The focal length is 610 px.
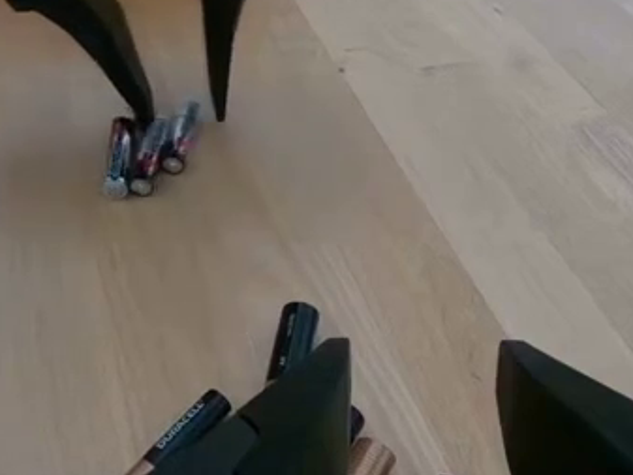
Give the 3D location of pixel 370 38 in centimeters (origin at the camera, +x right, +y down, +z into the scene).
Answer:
(3.3, -11.7, 36.4)

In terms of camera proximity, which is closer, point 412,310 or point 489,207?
point 412,310

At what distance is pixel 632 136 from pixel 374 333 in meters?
0.201

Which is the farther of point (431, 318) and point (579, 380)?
point (431, 318)

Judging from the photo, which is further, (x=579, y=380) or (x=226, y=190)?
(x=226, y=190)

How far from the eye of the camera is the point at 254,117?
0.305 meters

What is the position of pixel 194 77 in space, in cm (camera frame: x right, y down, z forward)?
(-6.2, -8.2, 32.3)

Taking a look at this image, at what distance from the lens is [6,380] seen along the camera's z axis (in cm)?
20.6

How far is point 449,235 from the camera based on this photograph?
0.263 m

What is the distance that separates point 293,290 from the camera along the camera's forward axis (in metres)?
0.238

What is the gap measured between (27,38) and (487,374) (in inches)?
11.20

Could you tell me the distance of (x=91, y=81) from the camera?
0.313 m

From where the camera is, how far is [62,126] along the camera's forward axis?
0.289m

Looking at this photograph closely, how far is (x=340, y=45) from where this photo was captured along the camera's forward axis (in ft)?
1.163

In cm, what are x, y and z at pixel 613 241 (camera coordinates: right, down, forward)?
(13.6, 0.2, 26.8)

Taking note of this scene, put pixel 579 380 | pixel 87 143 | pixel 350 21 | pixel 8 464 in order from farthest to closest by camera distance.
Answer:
pixel 350 21 → pixel 87 143 → pixel 8 464 → pixel 579 380

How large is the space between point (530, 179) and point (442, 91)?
75mm

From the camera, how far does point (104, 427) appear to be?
19.8 cm

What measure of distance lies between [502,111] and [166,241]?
191 mm

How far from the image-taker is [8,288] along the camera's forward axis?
230 millimetres

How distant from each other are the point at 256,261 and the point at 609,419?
185 millimetres

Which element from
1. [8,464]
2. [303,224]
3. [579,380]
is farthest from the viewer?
[303,224]

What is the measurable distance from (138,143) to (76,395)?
118 mm
